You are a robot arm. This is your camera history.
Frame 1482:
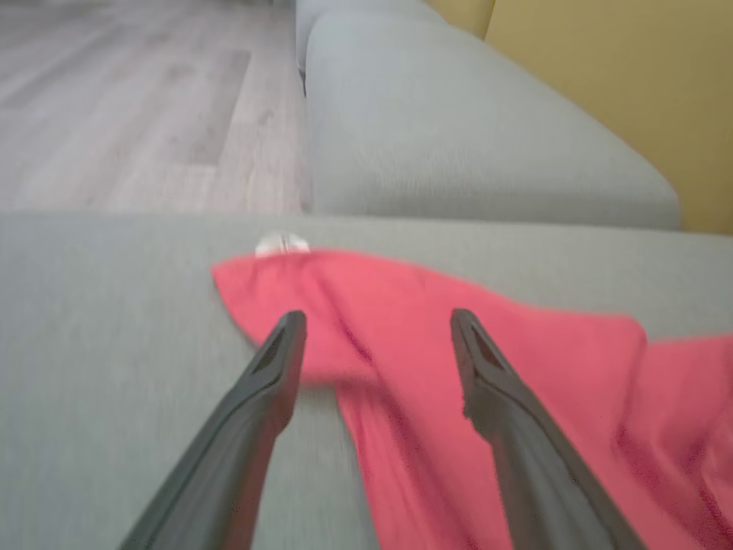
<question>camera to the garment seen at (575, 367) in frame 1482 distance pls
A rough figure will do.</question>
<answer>Approx. 191 mm.</answer>
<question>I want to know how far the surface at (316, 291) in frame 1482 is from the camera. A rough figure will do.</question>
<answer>Approx. 233 mm.</answer>
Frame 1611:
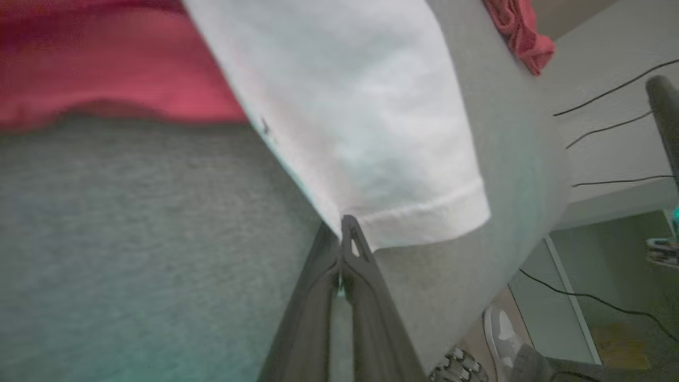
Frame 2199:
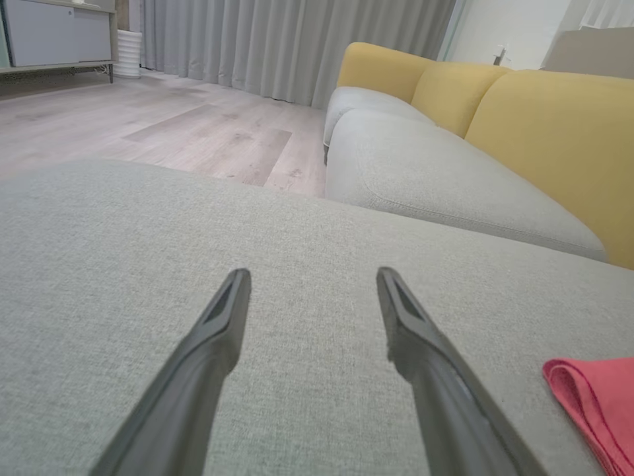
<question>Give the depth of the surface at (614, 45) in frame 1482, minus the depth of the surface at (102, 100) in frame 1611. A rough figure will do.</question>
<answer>729 mm.</answer>
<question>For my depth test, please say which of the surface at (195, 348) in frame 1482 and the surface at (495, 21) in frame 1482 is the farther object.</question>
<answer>The surface at (495, 21) in frame 1482.</answer>
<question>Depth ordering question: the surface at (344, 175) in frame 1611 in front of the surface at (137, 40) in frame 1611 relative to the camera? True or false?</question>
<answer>False.</answer>
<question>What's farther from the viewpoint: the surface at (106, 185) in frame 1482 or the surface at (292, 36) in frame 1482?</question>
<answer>The surface at (292, 36) in frame 1482.</answer>
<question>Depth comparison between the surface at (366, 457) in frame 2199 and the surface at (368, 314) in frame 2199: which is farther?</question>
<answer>The surface at (368, 314) in frame 2199.</answer>
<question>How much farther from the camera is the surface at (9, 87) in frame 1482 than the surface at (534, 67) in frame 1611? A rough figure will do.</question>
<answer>921 mm.</answer>
